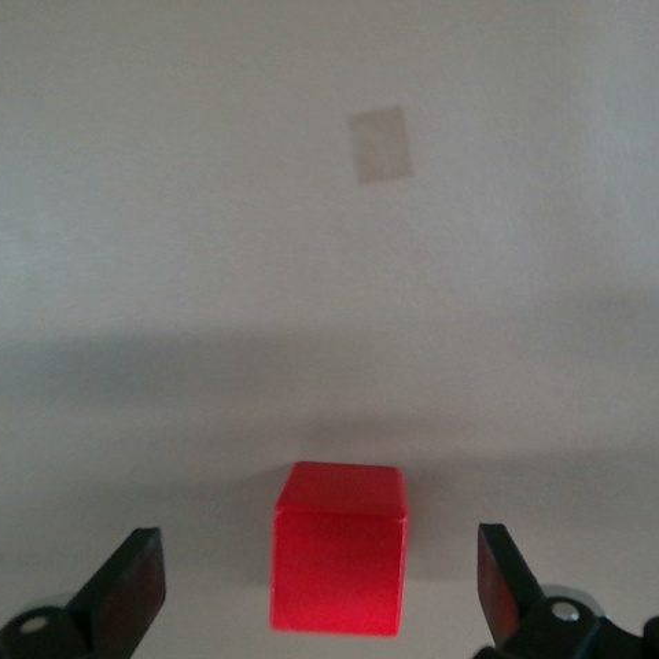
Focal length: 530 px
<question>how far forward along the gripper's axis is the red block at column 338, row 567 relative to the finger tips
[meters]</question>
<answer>0.022 meters</answer>
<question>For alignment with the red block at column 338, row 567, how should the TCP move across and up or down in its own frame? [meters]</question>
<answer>0.004 meters right and 0.022 meters down</answer>
